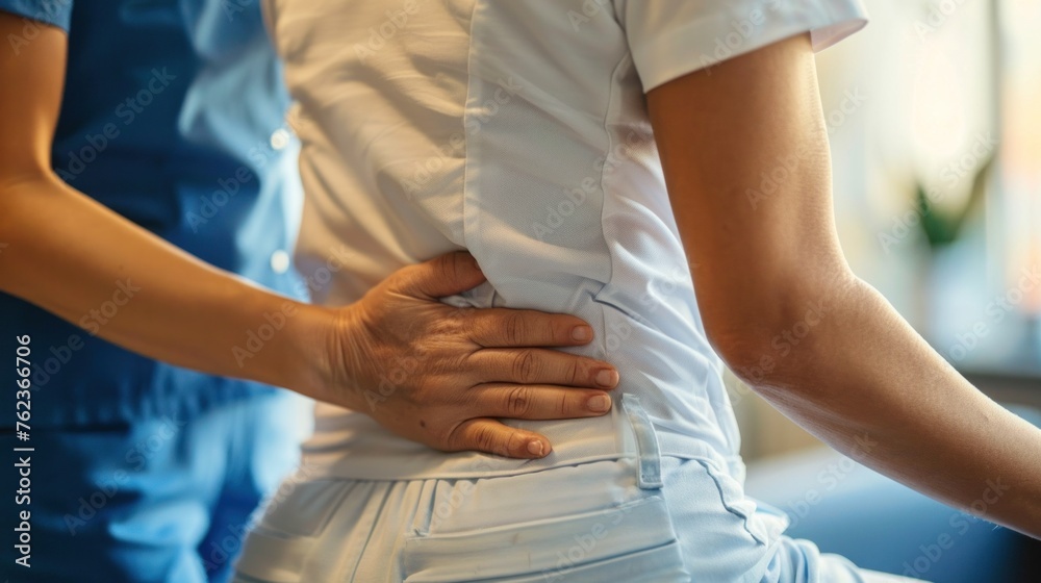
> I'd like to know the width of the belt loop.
Around 13 millimeters.
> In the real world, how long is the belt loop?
Around 60 millimeters.
